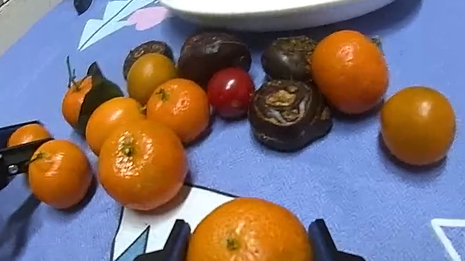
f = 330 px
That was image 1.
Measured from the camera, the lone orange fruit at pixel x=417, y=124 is thirteen centimetres away.
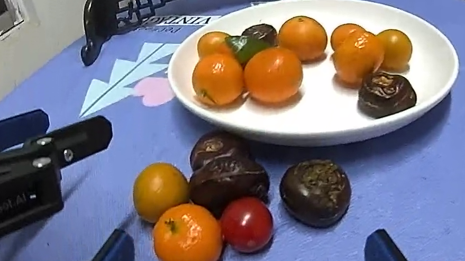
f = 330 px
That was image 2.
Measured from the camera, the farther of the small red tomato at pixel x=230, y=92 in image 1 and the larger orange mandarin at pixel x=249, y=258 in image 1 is the small red tomato.
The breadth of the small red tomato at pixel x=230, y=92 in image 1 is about three centimetres.
